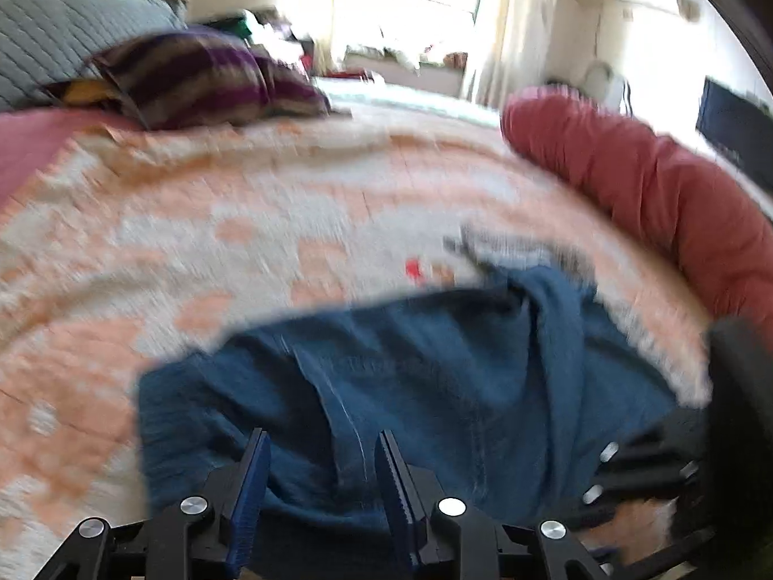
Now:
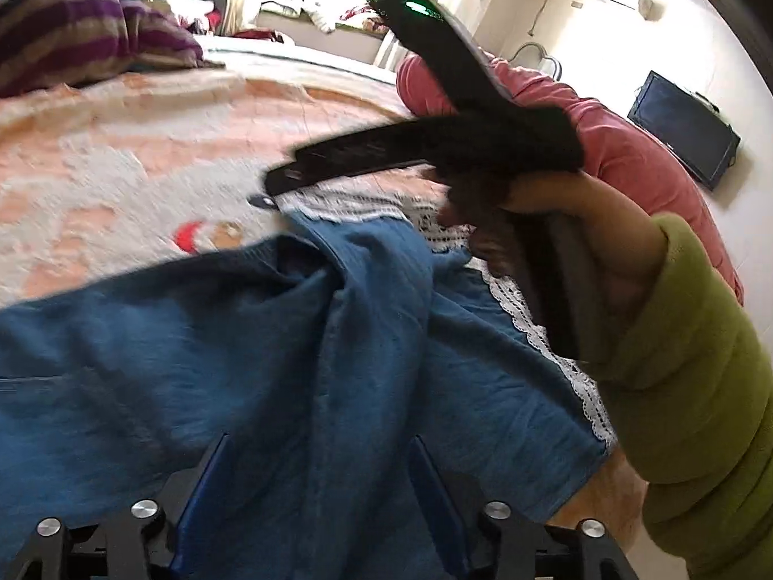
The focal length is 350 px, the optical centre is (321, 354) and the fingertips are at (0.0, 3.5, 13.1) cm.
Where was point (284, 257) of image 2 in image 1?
[508, 291]
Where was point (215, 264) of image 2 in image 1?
[462, 292]
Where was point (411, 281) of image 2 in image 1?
[570, 309]
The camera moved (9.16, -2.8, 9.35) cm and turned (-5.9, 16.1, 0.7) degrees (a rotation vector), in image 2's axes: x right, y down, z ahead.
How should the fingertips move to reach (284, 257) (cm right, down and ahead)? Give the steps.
Match in image 1: (508, 291)
Lens distortion: too large to triangulate
Depth by eye ≈ 18.9 cm
Right of the camera ≈ -2.1 cm
Down from the camera ≈ -5.4 cm
From the fingertips = (right, down, depth) − fingertips = (-2.1, -5.4, 18.9) − (0.0, 3.5, 13.1) = (-2.1, -8.9, 5.8) cm
If I closed now, would that point be between the fingertips? no
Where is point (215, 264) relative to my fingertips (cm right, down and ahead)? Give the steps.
Match in image 1: (462, 292)
Lens distortion: too large to triangulate
Depth by eye ≈ 17.8 cm
Right of the camera ≈ -5.7 cm
Down from the camera ≈ -4.8 cm
From the fingertips = (right, down, depth) − fingertips = (-5.7, -4.8, 17.8) − (0.0, 3.5, 13.1) = (-5.7, -8.3, 4.7) cm
If I closed now, would that point be between the fingertips? no
